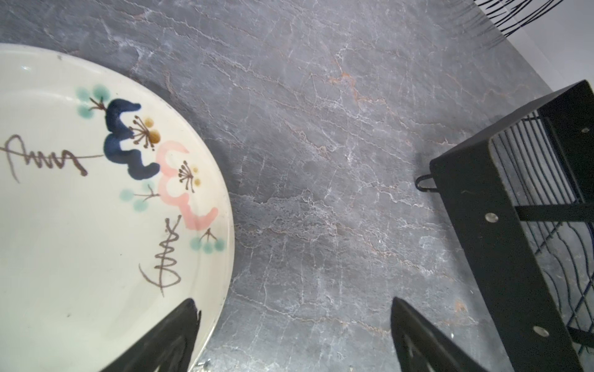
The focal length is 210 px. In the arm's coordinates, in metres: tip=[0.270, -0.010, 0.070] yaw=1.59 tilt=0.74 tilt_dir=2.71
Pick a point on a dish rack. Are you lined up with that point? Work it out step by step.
Dish rack: at (514, 180)
Going straight down, the gripper lands at: (262, 276)
Offset right in the picture ≈ 0.347 m
Offset up in the picture ≈ 0.092 m
Picture right, in the arm's axes = (cos(yaw), sin(yaw)) = (cos(1.59), sin(1.59)) = (-0.019, 1.000)
Picture up, in the arm's axes = (-sin(yaw), cos(yaw)) = (-1.000, -0.019)
Move = offset right · picture right + offset up · picture up = 0.347 · (-0.019, 1.000) + 0.092 · (-1.000, -0.019) = (-0.099, 0.345) m
Target = tip + move = (0.270, -0.010) + (-0.099, 0.345) = (0.171, 0.335) m
Length of the move = √((-0.099)² + 0.345²) = 0.359 m
Lined up (within 0.02 m)? 0.359 ≥ 0.02, so no
